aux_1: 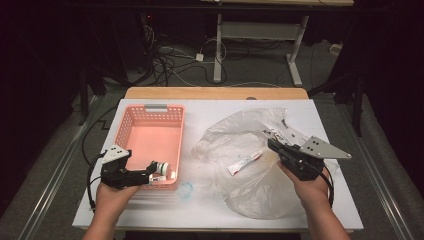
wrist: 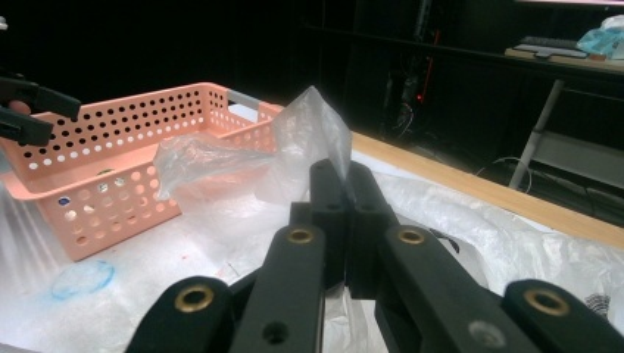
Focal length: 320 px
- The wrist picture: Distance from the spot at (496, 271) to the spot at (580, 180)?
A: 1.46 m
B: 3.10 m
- A: 1.46 m
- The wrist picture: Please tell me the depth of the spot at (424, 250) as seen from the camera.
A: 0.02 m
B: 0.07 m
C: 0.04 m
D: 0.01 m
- B: 0.07 m
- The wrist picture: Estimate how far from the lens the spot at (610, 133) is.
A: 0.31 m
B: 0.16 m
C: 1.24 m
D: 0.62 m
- C: 1.24 m
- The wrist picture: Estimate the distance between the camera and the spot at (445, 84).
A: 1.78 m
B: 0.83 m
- A: 1.78 m
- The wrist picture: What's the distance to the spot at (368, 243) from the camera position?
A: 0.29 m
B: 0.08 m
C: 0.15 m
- B: 0.08 m
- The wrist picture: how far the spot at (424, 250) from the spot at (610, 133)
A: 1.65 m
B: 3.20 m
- A: 1.65 m
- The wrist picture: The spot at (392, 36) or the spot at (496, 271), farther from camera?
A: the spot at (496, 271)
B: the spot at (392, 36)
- B: the spot at (392, 36)
